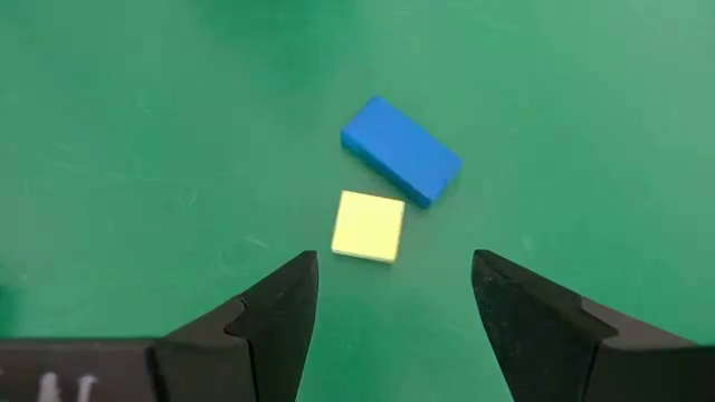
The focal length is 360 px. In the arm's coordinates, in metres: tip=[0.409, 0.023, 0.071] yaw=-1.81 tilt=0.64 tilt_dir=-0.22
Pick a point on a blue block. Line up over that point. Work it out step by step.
Blue block: at (399, 150)
Spot straight below the gripper: (383, 281)
Offset right in the picture ≈ 0.009 m
Offset up in the picture ≈ 0.064 m
Picture right, in the arm's axes = (cos(yaw), sin(yaw)) = (cos(-1.81), sin(-1.81)) = (-0.237, -0.972)
Picture up, in the arm's axes = (-sin(yaw), cos(yaw)) = (0.972, -0.237)
Move = offset right × picture right + offset up × picture up = 0.009 × (-0.237, -0.972) + 0.064 × (0.972, -0.237) = (0.060, -0.024) m
New position = tip + move = (0.409, 0.023) + (0.060, -0.024) = (0.469, -0.001) m
Distance to move = √(0.060² + (-0.024)²) = 0.065 m
Lined up already (within 0.02 m)? 0.065 ≥ 0.02, so no
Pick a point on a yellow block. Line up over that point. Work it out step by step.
Yellow block: at (369, 227)
Spot straight below the gripper: (383, 281)
Offset right in the picture ≈ -0.007 m
Offset up in the picture ≈ 0.024 m
Picture right, in the arm's axes = (cos(yaw), sin(yaw)) = (cos(-1.81), sin(-1.81)) = (-0.237, -0.972)
Picture up, in the arm's axes = (-sin(yaw), cos(yaw)) = (0.972, -0.237)
Move = offset right × picture right + offset up × picture up = -0.007 × (-0.237, -0.972) + 0.024 × (0.972, -0.237) = (0.025, 0.001) m
New position = tip + move = (0.409, 0.023) + (0.025, 0.001) = (0.434, 0.024) m
Distance to move = √(0.025² + 0.001²) = 0.025 m
Lined up already (within 0.02 m)? 0.025 ≥ 0.02, so no
